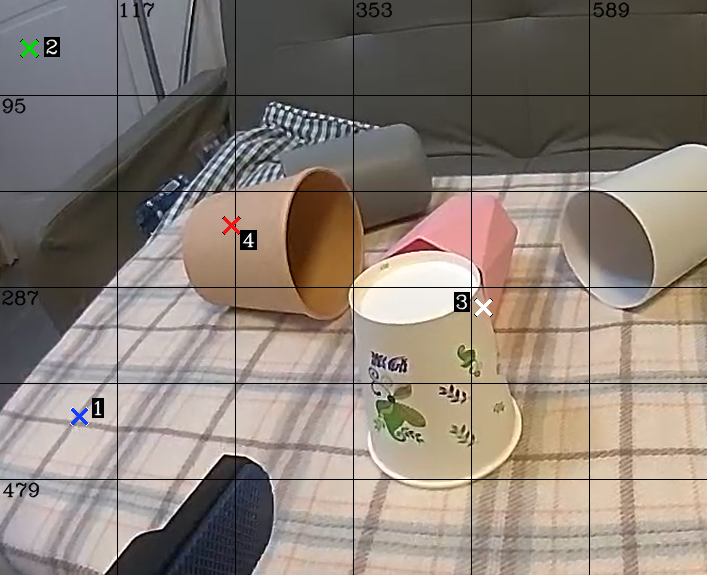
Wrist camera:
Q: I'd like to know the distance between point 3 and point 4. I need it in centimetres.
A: The real-world distance between point 3 and point 4 is approximately 18.1 cm.
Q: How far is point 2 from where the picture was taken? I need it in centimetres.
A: Point 2 has a depth from the camera of 153.0 cm.
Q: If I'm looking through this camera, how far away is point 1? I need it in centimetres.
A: Looking through the camera, point 1 is about 37.1 cm away.
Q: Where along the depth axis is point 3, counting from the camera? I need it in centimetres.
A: Point 3 appears at a camera distance of 25.0 cm.
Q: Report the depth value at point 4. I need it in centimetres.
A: The estimated depth of point 4 from the camera is 37.8 cm.
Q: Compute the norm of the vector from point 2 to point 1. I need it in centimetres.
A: The Euclidean distance from point 2 to point 1 measures 153.2 cm.
